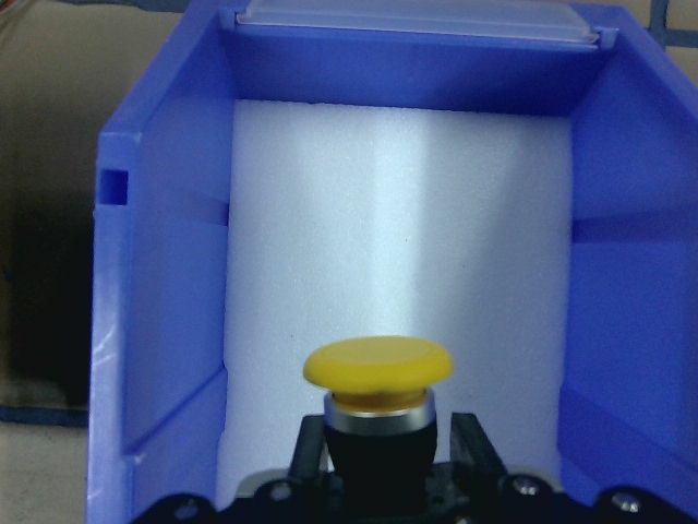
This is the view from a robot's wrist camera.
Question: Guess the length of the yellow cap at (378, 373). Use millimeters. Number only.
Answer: 41

